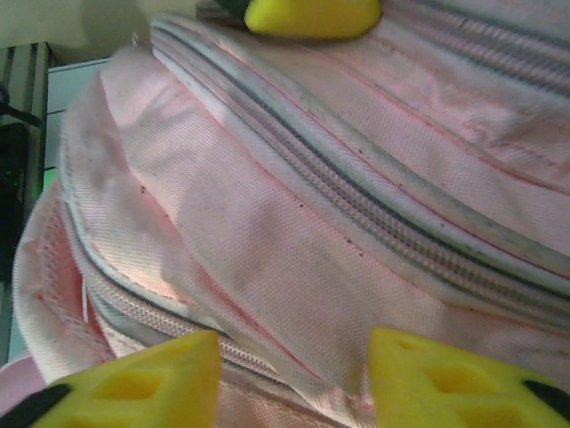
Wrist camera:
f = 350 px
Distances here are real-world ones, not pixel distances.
The distance separating the spot at pixel (304, 18) and the spot at pixel (118, 30) is roughly 55.2 centimeters.
The direct distance between the spot at pixel (449, 386) and the spot at pixel (369, 361) works out to 2.4 centimeters.
The spot at pixel (449, 386) has a depth from the camera of 7.0 centimeters.
The distance from the camera to the spot at pixel (118, 30) exceeds that to the spot at pixel (218, 348) by 44.2 centimeters.
The image puts the spot at pixel (304, 18) at a depth of 10.5 centimeters.
The spot at pixel (369, 361) sits 9.1 centimeters from the camera.
